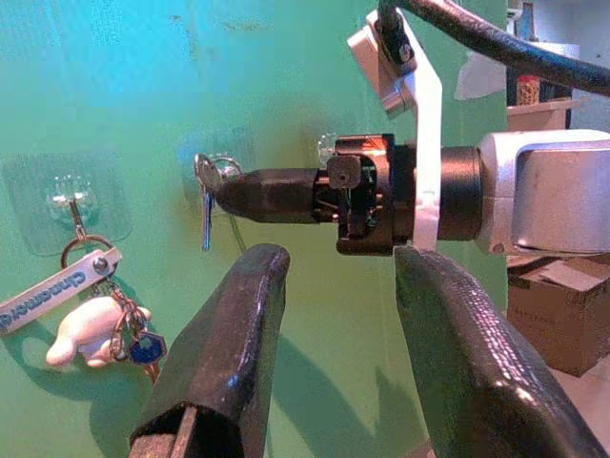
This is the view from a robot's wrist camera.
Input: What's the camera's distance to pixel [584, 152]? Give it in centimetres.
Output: 15.2 cm.
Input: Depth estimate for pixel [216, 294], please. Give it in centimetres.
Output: 7.5 cm.
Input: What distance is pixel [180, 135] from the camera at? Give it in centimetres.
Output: 24.7 cm.
